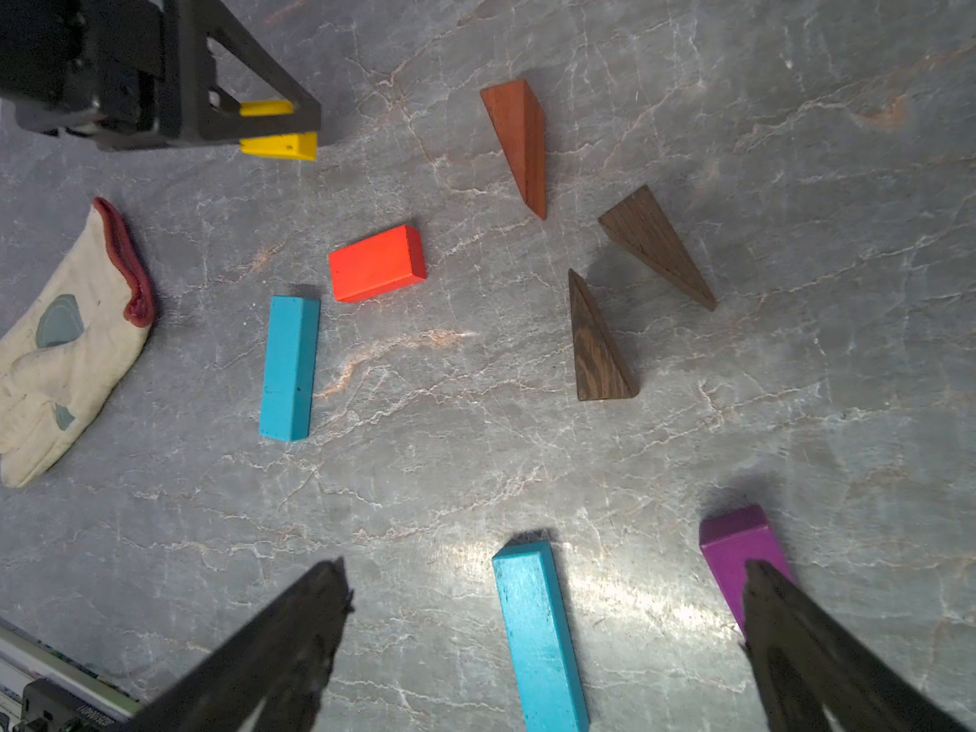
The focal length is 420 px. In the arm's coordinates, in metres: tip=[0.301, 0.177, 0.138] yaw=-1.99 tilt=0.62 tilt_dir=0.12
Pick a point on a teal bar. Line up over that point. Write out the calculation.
Teal bar: pixel (540, 649)
Where the gripper would land: (621, 474)
Gap right in the image ~ -0.039 m
Gap up in the image ~ -0.083 m
Image right, in the arm's axes = (cos(yaw), sin(yaw)) = (cos(-1.99), sin(-1.99)) = (-0.407, -0.913)
Image up, in the arm's axes = (-sin(yaw), cos(yaw)) = (0.913, -0.407)
Move = gap right * image right + gap up * image up = -0.039 * (-0.407, -0.913) + (-0.083) * (0.913, -0.407) = (-0.060, 0.069) m
New position = tip + move = (0.301, 0.177) + (-0.060, 0.069) = (0.241, 0.246) m
Length of the move = sqrt((-0.060)**2 + 0.069**2) = 0.091 m
Already lined up (within 0.02 m)? 0.091 >= 0.02, so no
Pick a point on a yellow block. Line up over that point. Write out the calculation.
Yellow block: pixel (297, 144)
Where the gripper would land: (621, 474)
Gap right in the image ~ -0.182 m
Gap up in the image ~ 0.172 m
Image right, in the arm's axes = (cos(yaw), sin(yaw)) = (cos(-1.99), sin(-1.99)) = (-0.407, -0.913)
Image up, in the arm's axes = (-sin(yaw), cos(yaw)) = (0.913, -0.407)
Move = gap right * image right + gap up * image up = -0.182 * (-0.407, -0.913) + 0.172 * (0.913, -0.407) = (0.231, 0.096) m
New position = tip + move = (0.301, 0.177) + (0.231, 0.096) = (0.532, 0.273) m
Length of the move = sqrt(0.231**2 + 0.096**2) = 0.250 m
Already lined up (within 0.02 m)? 0.250 >= 0.02, so no
